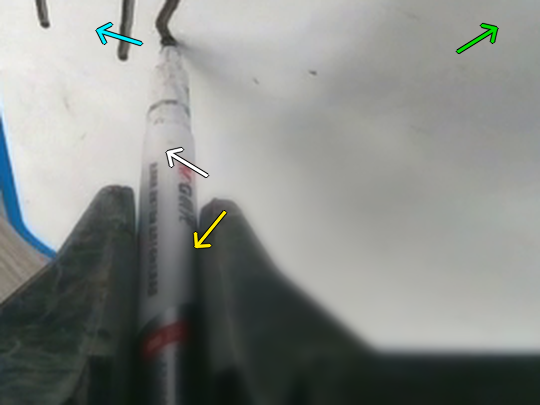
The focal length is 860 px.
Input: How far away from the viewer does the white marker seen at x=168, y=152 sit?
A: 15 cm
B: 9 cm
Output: A
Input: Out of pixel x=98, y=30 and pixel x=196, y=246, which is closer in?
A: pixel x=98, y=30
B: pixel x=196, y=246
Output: B
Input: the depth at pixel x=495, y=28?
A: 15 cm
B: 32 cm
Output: A
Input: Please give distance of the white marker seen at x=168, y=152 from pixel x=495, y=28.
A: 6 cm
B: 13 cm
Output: A
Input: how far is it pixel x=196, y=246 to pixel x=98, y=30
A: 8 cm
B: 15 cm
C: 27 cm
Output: A
